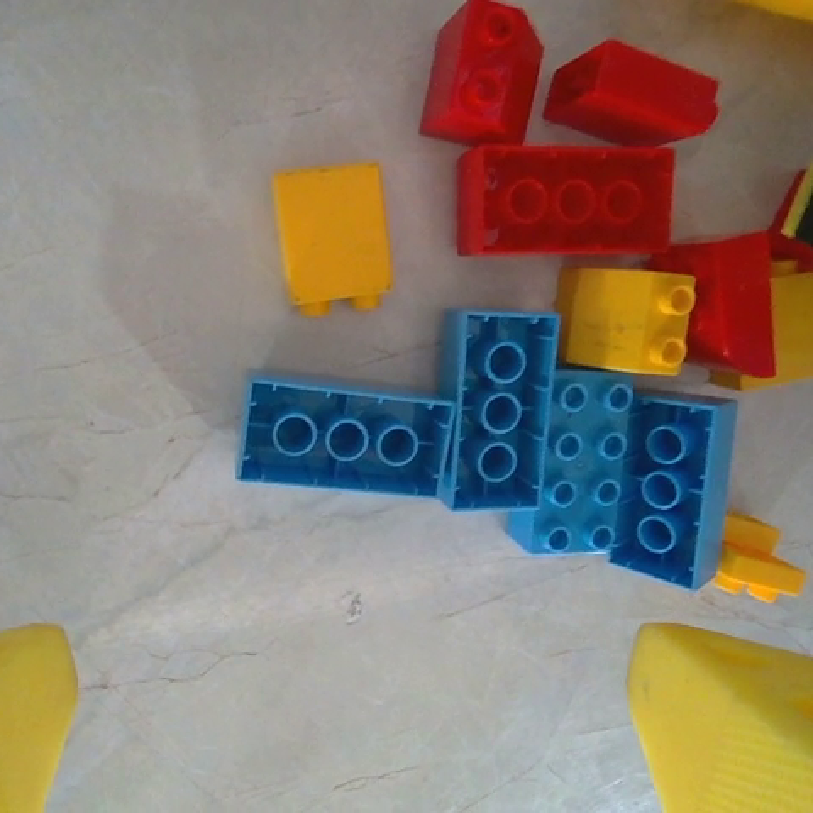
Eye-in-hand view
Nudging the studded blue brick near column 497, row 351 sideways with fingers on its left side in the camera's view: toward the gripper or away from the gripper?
Away from the gripper
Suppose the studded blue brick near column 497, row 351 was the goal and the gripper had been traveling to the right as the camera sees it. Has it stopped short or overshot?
Stopped short
